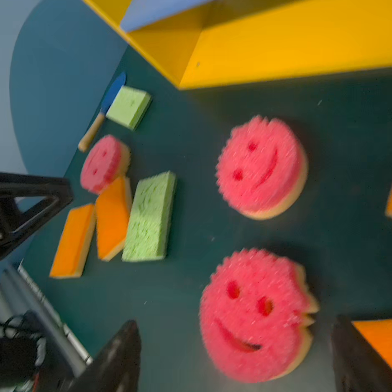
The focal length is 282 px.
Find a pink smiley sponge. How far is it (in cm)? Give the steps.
Pixel: (253, 314)
Edge pixels: (200, 305), (309, 326)
Size in the image = sqrt((309 - 200)^2 + (326 - 305)^2) = 111 px
Physical size ≈ 10.2 cm
Depth = focal length * physical size / size in the image = 282 * 10.2 / 111 = 25.9 cm
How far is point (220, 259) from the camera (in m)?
0.330
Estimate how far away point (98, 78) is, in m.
0.768
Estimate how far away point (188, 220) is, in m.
0.386
